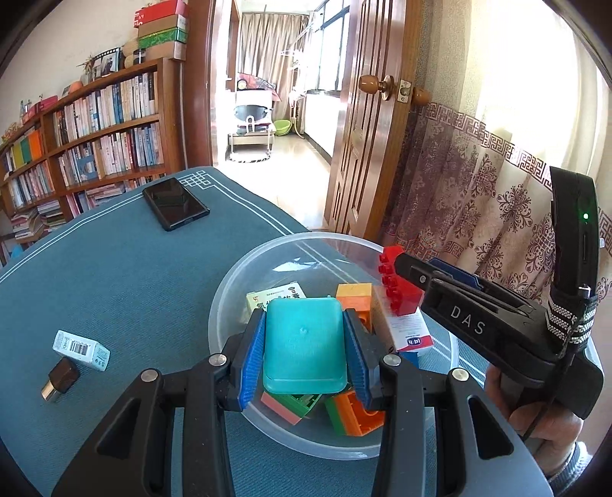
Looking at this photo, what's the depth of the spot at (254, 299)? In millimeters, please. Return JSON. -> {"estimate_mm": 173}
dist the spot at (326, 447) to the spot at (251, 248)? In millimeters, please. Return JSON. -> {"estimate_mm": 231}
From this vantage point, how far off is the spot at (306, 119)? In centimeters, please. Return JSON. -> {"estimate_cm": 394.1}
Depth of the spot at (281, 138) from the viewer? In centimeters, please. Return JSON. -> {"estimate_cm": 385.1}
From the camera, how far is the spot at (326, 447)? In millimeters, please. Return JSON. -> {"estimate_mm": 108}
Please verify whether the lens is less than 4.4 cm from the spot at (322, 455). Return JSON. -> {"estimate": false}
